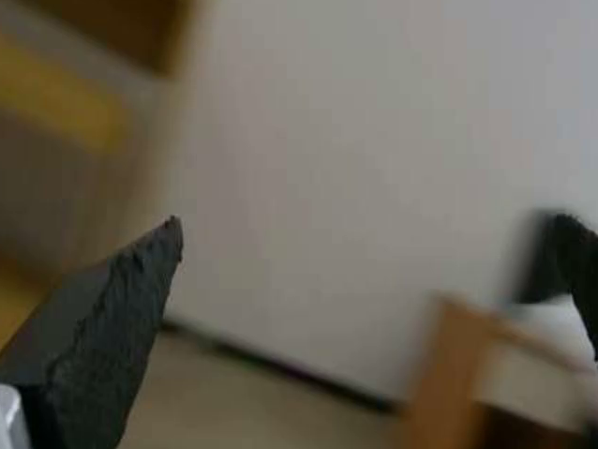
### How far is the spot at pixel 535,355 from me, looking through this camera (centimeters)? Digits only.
122.6

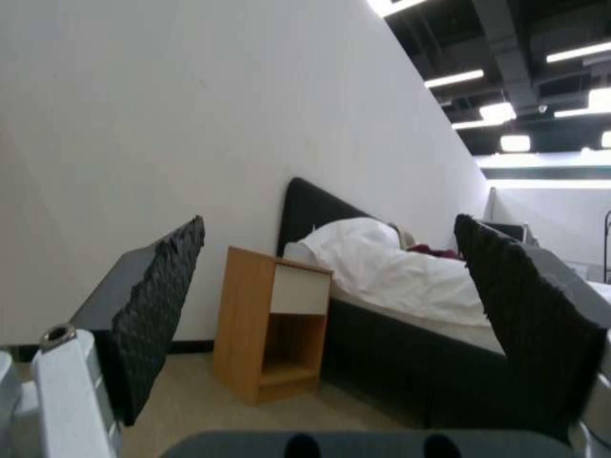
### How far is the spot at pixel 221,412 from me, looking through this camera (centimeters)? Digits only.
108.7

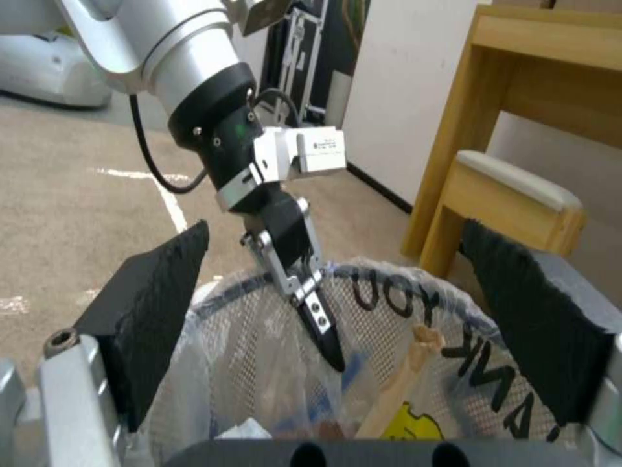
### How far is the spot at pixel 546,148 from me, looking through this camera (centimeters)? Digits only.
134.9

